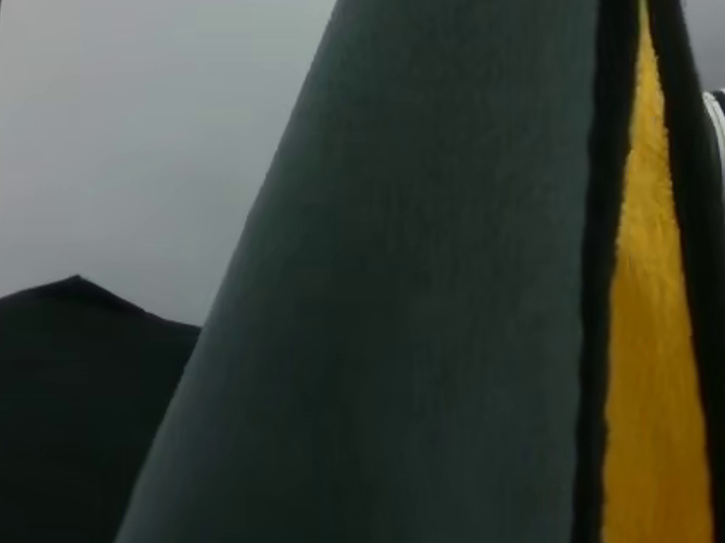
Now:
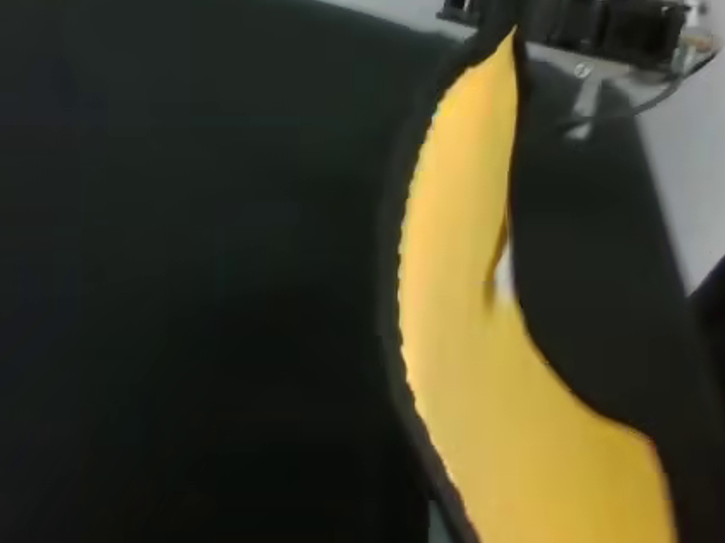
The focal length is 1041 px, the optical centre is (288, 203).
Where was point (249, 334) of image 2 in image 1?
out of view
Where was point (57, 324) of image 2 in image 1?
out of view
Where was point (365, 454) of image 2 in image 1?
out of view
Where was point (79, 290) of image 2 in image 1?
out of view
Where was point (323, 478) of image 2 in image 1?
out of view
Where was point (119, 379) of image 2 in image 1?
out of view
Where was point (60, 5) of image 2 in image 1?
[91, 377]
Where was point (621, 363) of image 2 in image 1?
out of view
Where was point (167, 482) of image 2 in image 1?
out of view
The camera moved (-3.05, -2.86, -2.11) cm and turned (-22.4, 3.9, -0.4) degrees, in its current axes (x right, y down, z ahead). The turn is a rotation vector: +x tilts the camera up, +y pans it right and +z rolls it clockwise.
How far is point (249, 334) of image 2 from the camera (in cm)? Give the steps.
In image 1: out of view, so can't triangulate
Depth by eye ≈ 53.3 cm
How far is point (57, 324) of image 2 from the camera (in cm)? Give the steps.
In image 1: out of view, so can't triangulate
Depth by eye ≈ 51.1 cm
